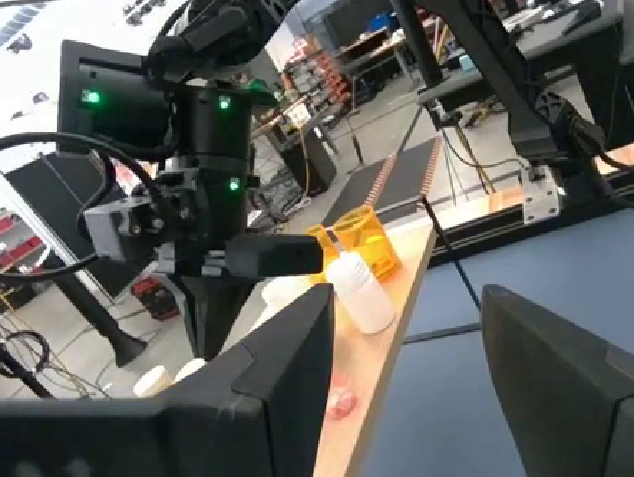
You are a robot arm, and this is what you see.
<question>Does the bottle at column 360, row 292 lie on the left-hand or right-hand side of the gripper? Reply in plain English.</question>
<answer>To line up with the bottle at column 360, row 292, the gripper must shift left.</answer>
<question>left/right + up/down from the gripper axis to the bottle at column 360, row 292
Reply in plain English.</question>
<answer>Aligning the claw with the bottle at column 360, row 292 in the tool frame takes 0.016 metres to the left and 0.118 metres down.</answer>
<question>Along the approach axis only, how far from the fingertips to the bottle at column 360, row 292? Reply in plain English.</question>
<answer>Along where the gripper points, the separation between its tips and the bottle at column 360, row 292 is 0.223 metres.</answer>
